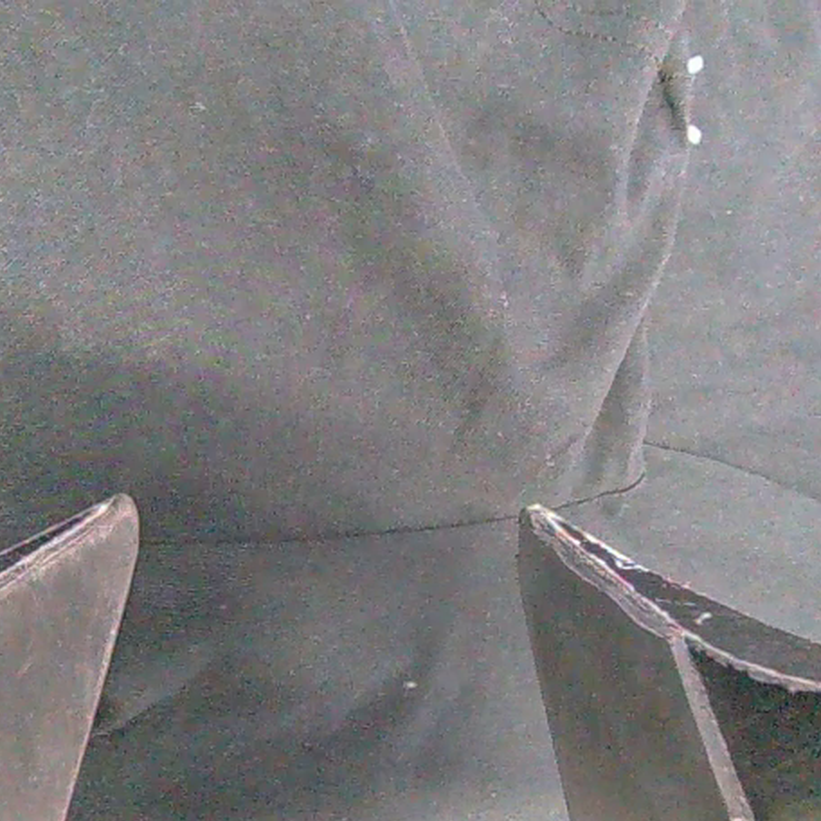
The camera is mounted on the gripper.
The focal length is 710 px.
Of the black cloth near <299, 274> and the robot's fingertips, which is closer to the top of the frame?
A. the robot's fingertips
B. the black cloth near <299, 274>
B
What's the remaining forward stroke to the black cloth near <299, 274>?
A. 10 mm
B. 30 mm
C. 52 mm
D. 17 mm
C
